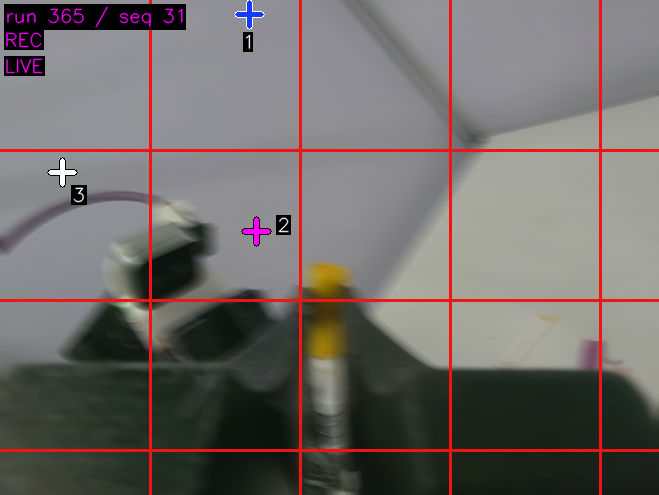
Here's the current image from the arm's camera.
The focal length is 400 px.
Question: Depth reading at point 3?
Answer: Around 24 inches.

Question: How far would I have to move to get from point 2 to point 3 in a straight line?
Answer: Around 13 inches.

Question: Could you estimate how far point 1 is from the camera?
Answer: Around 28 inches.

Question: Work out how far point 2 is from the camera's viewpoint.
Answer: Around 30 inches.

